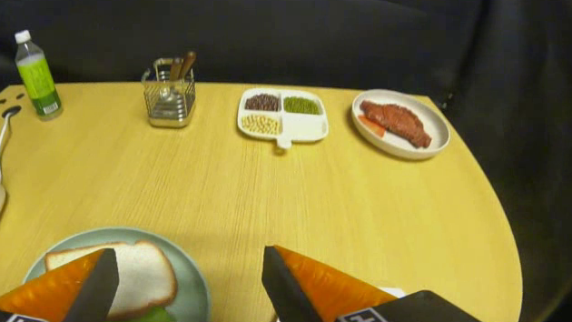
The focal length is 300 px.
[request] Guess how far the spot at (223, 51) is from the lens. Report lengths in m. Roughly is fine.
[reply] 0.63 m
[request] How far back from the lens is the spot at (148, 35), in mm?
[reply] 567 mm
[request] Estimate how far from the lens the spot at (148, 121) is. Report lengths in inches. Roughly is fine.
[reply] 20 in
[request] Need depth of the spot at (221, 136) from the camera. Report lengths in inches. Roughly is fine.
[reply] 19 in
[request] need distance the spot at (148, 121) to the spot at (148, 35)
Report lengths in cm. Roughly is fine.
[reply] 26 cm
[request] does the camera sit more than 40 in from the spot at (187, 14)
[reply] no
